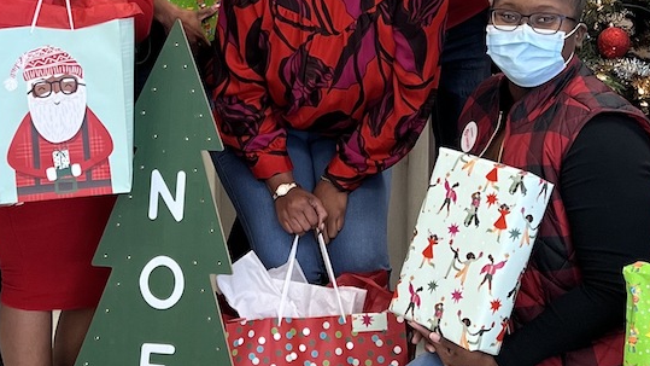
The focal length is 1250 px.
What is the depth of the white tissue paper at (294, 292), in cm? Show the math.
Edges: (219, 292), (364, 289)
Physical span ≈ 29.7 cm
Span in the image = √((364 − 219)² + (292 − 289)²) = 145 px
Depth = focal length × physical span ÷ span in the image = 1250 × 29.7 ÷ 145 = 256.0 cm
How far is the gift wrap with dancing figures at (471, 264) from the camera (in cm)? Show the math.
Edges: (505, 165), (449, 341)
Physical span ≈ 33.1 cm
Span in the image = √((505 − 449)² + (341 − 165)²) = 185 px
Depth = focal length × physical span ÷ span in the image = 1250 × 33.1 ÷ 185 = 223.6 cm
